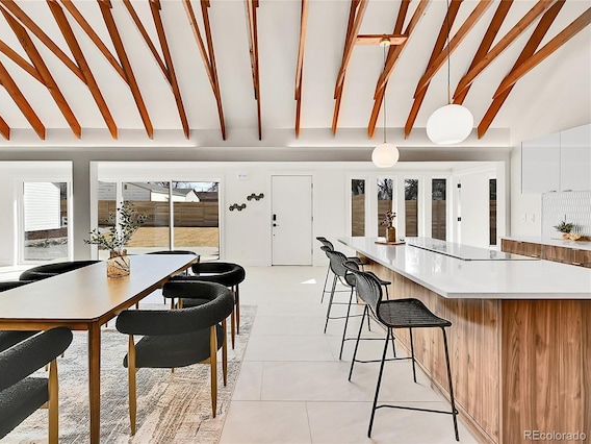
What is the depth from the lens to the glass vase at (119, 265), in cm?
271.7
